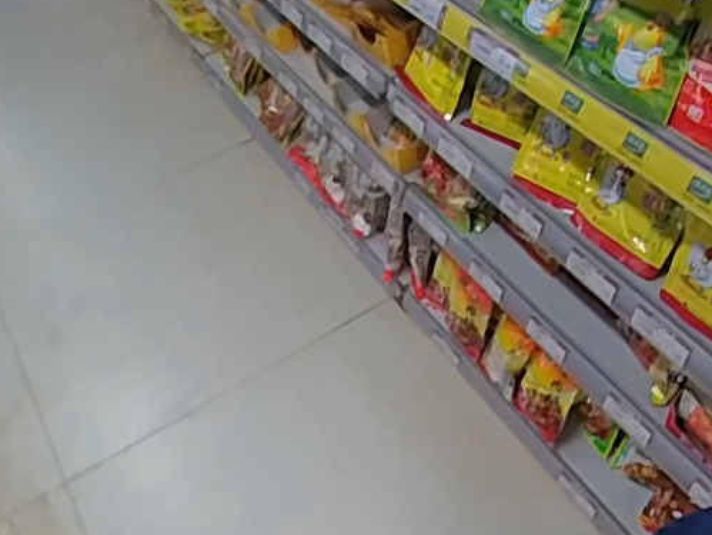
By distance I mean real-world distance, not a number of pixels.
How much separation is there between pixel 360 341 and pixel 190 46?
1.10m

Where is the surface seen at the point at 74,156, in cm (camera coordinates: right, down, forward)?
(-76.1, -31.3, 236.4)

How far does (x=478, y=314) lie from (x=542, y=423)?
232mm

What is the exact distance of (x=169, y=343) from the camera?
1898 millimetres

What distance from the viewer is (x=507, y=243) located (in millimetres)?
1352

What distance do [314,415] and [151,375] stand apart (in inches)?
16.68

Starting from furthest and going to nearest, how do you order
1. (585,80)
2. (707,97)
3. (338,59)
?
(338,59) → (585,80) → (707,97)

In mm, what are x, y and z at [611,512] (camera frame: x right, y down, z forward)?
(428, 410, 1284)

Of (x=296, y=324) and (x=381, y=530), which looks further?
(x=296, y=324)

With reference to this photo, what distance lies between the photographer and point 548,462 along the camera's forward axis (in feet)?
4.58

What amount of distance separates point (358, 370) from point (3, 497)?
2.312 feet

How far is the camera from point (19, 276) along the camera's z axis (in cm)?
212.2

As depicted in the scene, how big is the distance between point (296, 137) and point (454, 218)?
2.214 ft

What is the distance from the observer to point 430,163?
1421 mm

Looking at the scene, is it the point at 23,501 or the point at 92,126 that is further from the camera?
the point at 92,126

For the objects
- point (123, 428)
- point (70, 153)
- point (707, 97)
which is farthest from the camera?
point (70, 153)

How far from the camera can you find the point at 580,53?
33.72 inches

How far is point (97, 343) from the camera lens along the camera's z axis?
6.314 ft

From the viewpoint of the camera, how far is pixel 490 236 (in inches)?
53.85

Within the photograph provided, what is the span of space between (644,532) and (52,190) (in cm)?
177.2

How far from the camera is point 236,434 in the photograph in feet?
5.34

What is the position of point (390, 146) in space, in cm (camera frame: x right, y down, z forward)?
(7.1, -23.3, 152.7)
